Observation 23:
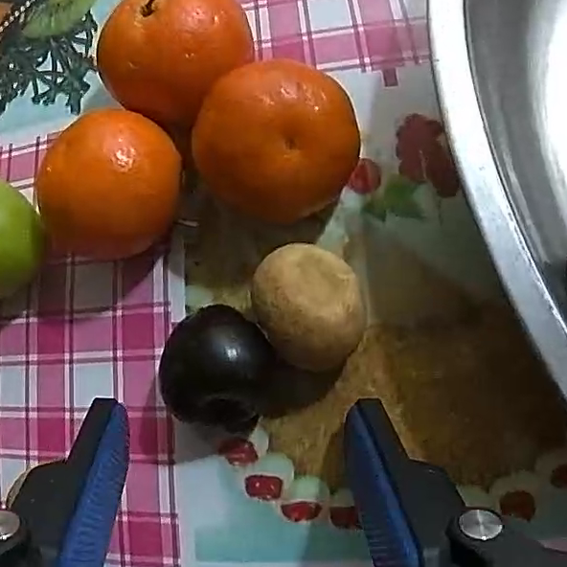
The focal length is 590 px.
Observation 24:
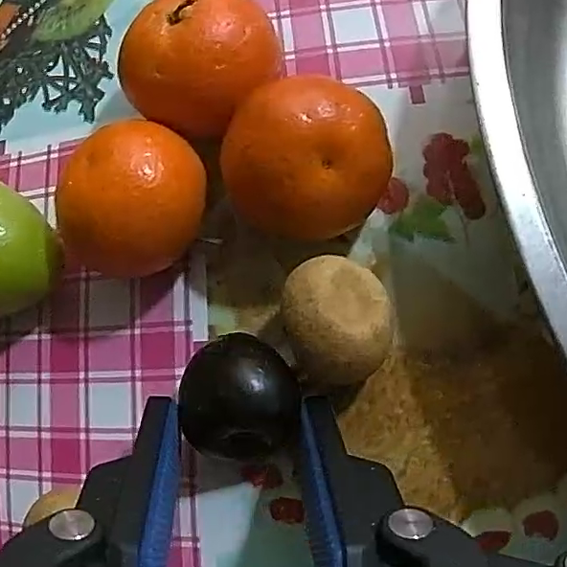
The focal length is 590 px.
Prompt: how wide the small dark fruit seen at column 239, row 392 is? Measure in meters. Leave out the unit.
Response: 0.025

